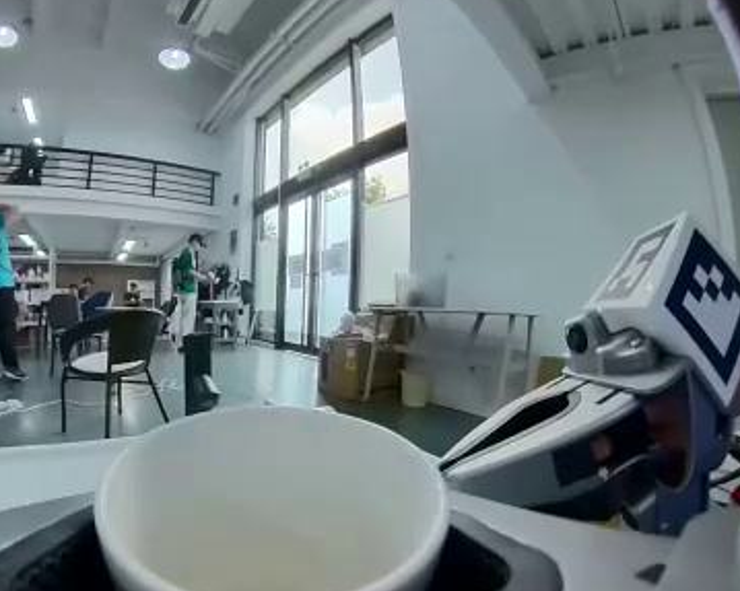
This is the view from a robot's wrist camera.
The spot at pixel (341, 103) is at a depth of 13.3 feet.
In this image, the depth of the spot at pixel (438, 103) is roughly 9.1 feet.
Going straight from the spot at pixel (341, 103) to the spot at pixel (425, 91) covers 5.4 feet.
